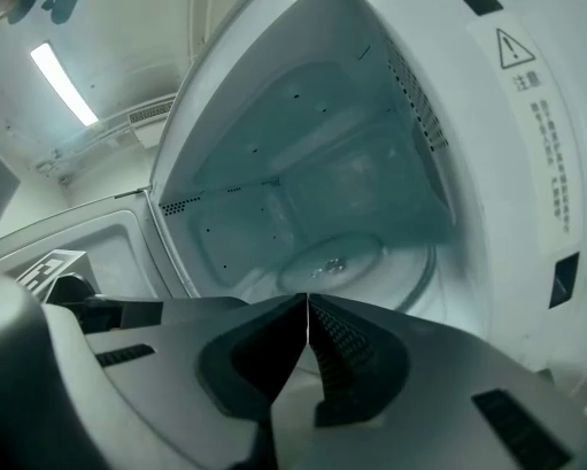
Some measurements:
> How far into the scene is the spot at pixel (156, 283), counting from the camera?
18.7 cm
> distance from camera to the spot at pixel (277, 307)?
9.0 cm
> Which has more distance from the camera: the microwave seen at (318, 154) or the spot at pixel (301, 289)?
The microwave seen at (318, 154)
